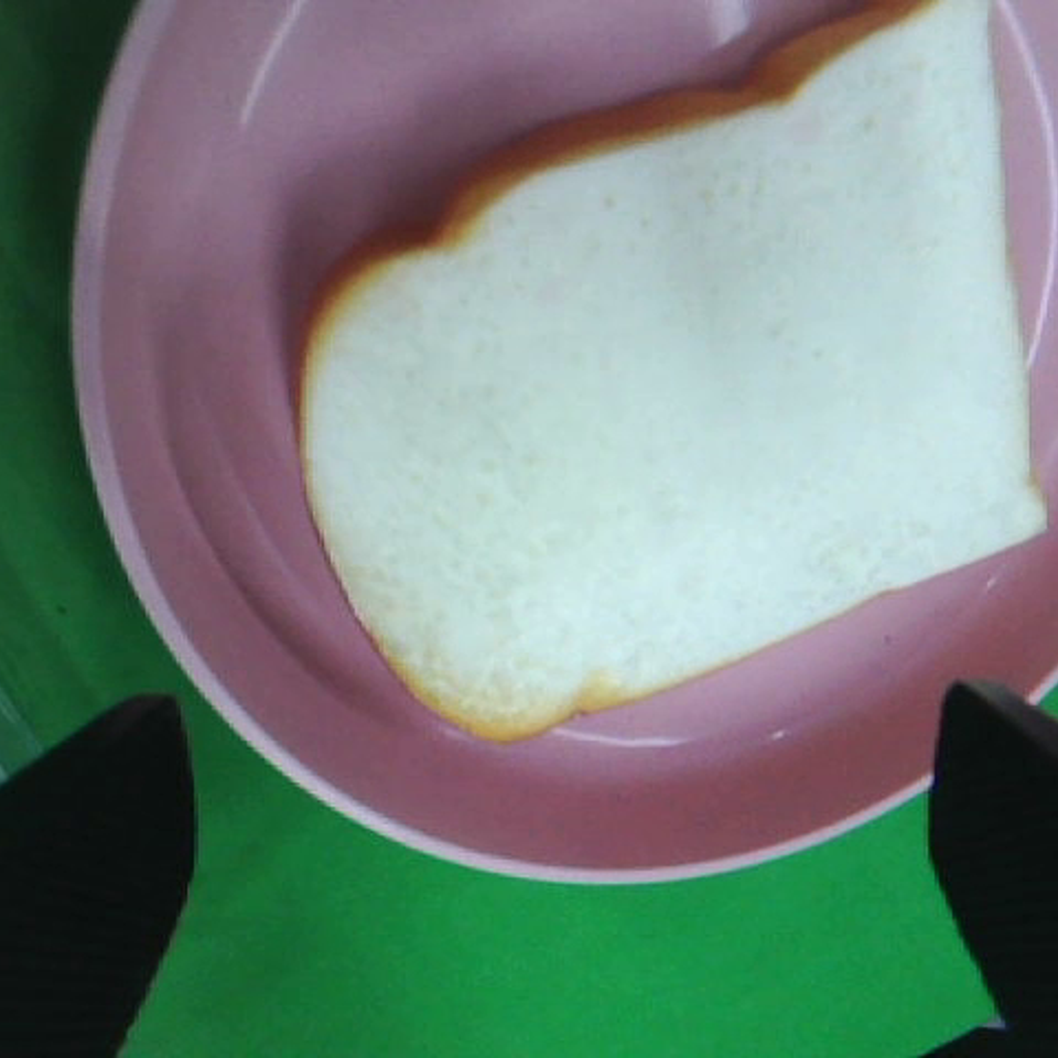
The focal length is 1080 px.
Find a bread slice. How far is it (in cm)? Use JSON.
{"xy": [684, 395], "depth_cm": 18.3}
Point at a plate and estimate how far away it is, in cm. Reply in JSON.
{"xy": [267, 131], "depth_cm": 16.1}
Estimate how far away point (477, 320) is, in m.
0.168
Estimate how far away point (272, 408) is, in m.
0.180
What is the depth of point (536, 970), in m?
0.259
